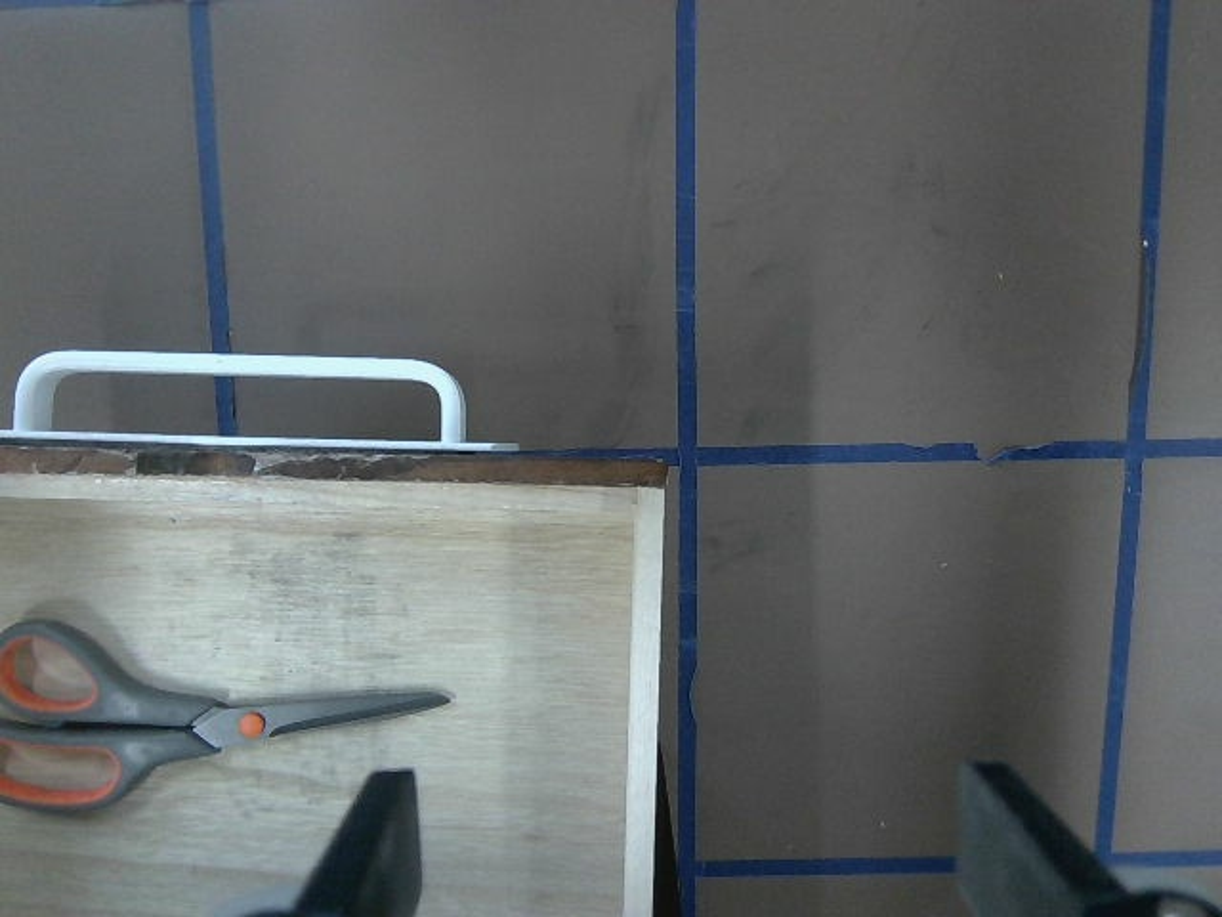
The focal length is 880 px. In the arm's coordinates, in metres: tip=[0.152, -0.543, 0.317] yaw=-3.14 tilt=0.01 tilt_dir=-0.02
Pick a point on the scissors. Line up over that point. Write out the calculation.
Scissors: at (104, 726)
Spot straight below the gripper: (655, 578)
Gap right in the picture ≈ -0.225 m
Gap up in the picture ≈ -0.065 m
Picture right, in the arm's axes = (cos(yaw), sin(yaw)) = (cos(-3.14), sin(-3.14)) = (-1.000, -0.002)
Picture up, in the arm's axes = (-sin(yaw), cos(yaw)) = (0.002, -1.000)
Move = gap right × picture right + gap up × picture up = -0.225 × (-1.000, -0.002) + (-0.065) × (0.002, -1.000) = (0.225, 0.065) m
Goal = tip + move = (0.152, -0.543) + (0.225, 0.065) = (0.377, -0.478) m
Length of the move = √(0.225² + 0.065²) = 0.234 m
Lined up to begin with (within 0.02 m)? 0.234 ≥ 0.02, so no
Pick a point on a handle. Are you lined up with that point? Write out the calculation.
Handle: at (58, 677)
Spot straight below the gripper: (655, 578)
Gap right in the picture ≈ -0.242 m
Gap up in the picture ≈ -0.044 m
Picture right, in the arm's axes = (cos(yaw), sin(yaw)) = (cos(-3.14), sin(-3.14)) = (-1.000, -0.002)
Picture up, in the arm's axes = (-sin(yaw), cos(yaw)) = (0.002, -1.000)
Move = gap right × picture right + gap up × picture up = -0.242 × (-1.000, -0.002) + (-0.044) × (0.002, -1.000) = (0.242, 0.044) m
Goal = tip + move = (0.152, -0.543) + (0.242, 0.044) = (0.394, -0.499) m
Length of the move = √(0.242² + 0.044²) = 0.246 m
Lined up (within 0.02 m)? 0.246 ≥ 0.02, so no
